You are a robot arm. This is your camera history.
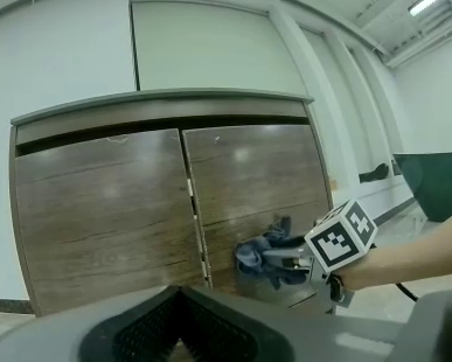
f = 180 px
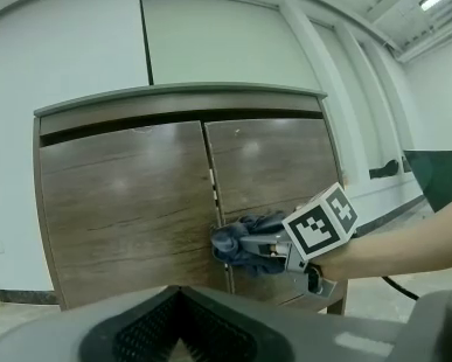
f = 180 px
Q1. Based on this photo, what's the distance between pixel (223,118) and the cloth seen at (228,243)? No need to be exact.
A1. 27 centimeters.

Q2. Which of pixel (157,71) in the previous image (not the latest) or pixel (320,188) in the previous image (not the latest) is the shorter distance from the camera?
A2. Pixel (320,188) in the previous image (not the latest).

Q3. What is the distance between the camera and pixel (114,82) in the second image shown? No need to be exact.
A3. 81 centimeters.

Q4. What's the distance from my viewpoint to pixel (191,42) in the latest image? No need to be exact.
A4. 123 centimeters.

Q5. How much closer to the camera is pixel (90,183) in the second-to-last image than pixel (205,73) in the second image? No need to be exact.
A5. 96 centimeters.

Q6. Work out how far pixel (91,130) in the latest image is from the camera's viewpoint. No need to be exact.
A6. 29 centimeters.

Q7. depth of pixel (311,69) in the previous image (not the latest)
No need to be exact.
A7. 156 centimeters.

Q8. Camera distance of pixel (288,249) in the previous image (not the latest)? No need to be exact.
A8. 31 centimeters.

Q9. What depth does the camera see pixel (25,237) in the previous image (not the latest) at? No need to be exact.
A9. 18 centimeters.

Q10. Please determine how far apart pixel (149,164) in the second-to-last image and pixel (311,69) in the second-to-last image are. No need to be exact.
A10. 188 centimeters.

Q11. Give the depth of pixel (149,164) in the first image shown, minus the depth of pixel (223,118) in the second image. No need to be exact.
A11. -8 centimeters.

